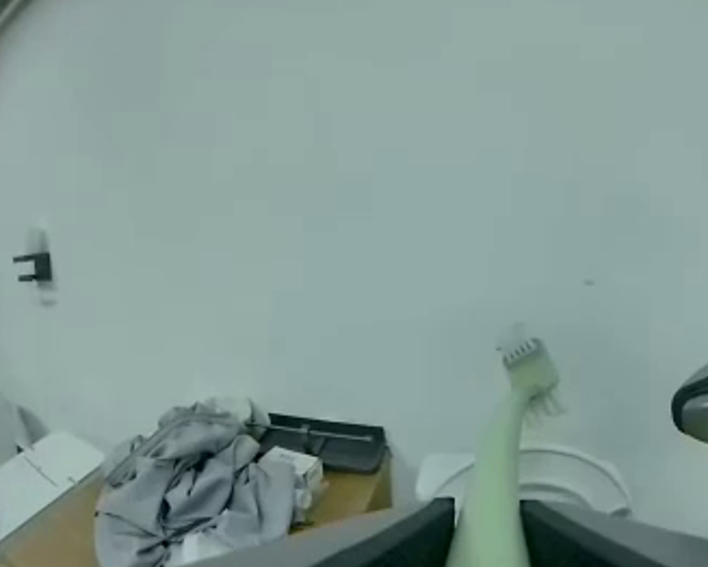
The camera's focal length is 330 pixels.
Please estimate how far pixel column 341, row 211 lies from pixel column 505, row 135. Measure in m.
It comes to 0.324 m.
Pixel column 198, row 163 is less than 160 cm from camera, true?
Yes
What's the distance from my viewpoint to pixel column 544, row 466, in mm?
Pixel column 544, row 466 sits about 324 mm away.
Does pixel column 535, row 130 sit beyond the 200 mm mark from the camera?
Yes
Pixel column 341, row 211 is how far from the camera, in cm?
Somewhere near 64.0 cm.
